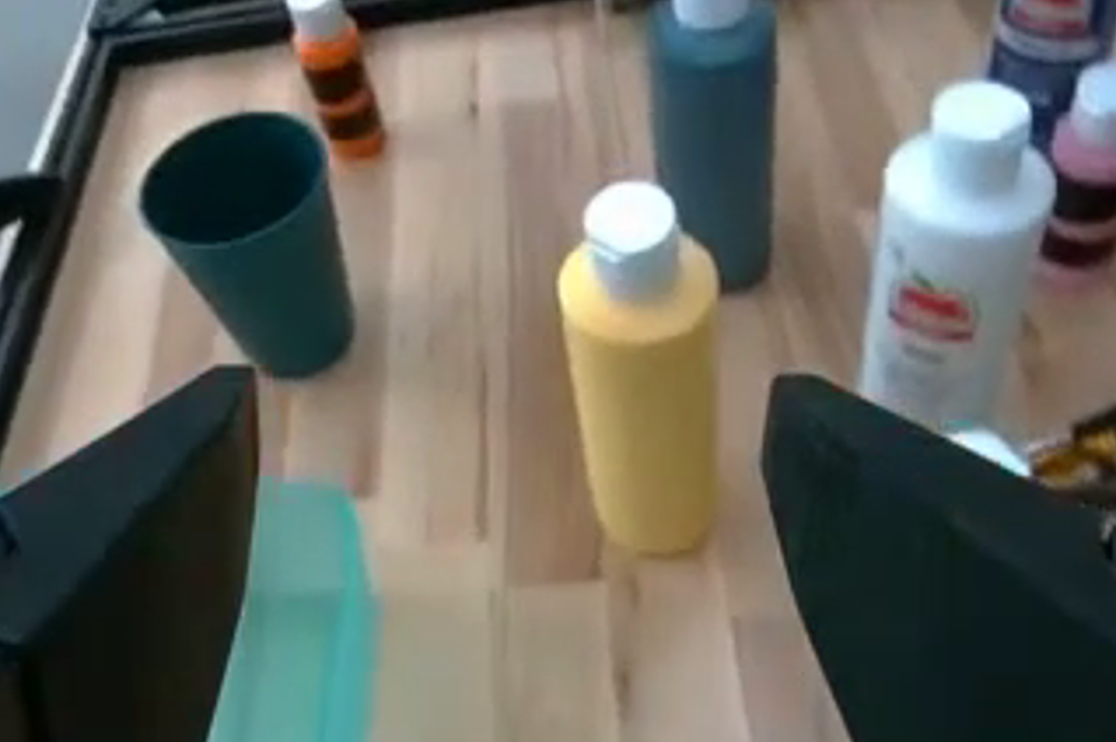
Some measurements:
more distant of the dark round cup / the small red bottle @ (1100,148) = dark round cup
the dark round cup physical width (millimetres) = 68
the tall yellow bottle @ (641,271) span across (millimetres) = 46
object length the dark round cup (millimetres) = 116
